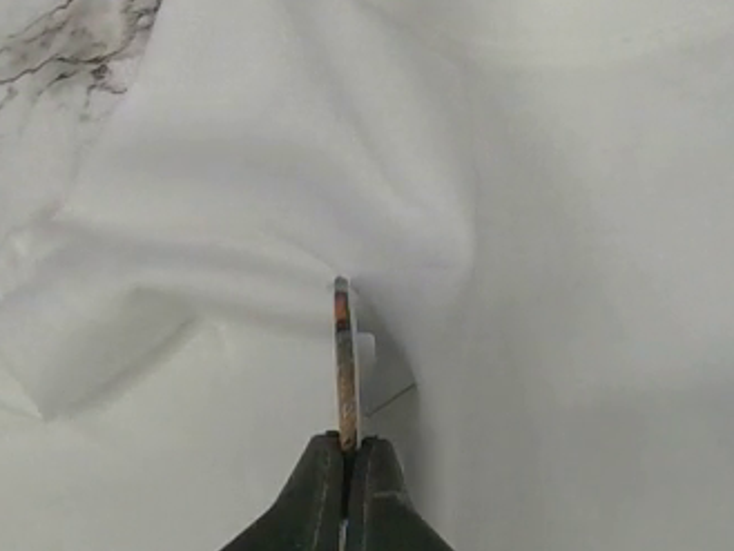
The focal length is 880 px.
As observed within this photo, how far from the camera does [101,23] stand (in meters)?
0.263

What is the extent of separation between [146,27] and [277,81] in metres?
0.063

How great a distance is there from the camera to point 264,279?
213 millimetres

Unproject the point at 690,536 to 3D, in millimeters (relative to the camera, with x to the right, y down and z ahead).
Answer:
(71, 57, 184)

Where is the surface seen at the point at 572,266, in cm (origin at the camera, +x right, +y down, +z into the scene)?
(4.7, -0.2, 20.1)

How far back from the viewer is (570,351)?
0.199 meters

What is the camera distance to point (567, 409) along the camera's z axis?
0.198 metres

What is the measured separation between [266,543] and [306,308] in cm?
11.4

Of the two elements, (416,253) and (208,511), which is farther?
(208,511)

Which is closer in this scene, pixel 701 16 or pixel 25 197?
pixel 701 16

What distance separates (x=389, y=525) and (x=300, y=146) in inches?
5.01

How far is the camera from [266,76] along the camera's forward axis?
21.7 cm

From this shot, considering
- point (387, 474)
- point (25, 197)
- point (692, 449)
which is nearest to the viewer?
point (387, 474)

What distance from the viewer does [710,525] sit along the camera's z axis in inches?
7.19

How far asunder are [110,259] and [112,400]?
4.0cm

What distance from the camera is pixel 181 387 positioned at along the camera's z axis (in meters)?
0.233

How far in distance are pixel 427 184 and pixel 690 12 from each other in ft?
0.227

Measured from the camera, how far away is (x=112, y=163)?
0.793 feet

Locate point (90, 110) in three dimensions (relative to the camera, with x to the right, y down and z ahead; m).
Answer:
(-0.081, -0.048, 0.262)

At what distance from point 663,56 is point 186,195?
12.0cm

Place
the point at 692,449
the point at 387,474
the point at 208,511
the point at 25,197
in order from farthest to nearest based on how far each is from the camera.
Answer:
the point at 25,197, the point at 208,511, the point at 692,449, the point at 387,474

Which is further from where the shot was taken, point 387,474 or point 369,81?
point 369,81

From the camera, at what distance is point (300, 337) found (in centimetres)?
21.4
